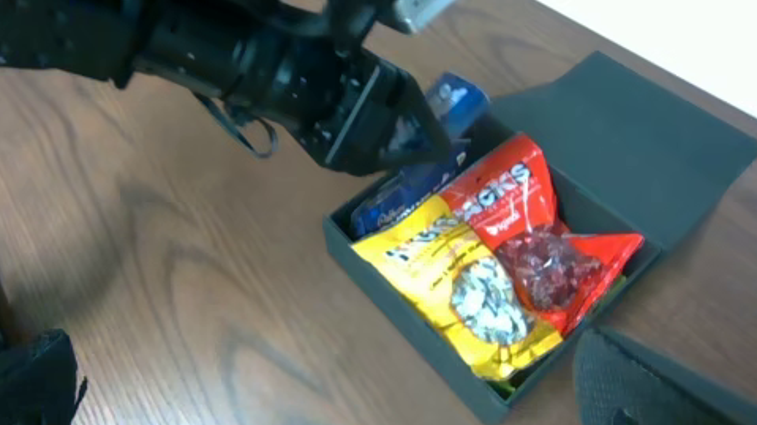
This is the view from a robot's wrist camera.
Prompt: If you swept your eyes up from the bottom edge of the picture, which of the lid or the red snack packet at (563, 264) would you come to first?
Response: the red snack packet

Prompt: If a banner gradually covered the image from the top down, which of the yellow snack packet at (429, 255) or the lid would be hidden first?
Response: the lid

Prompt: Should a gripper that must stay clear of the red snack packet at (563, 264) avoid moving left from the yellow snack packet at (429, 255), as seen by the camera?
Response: no

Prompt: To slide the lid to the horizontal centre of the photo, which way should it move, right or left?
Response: left

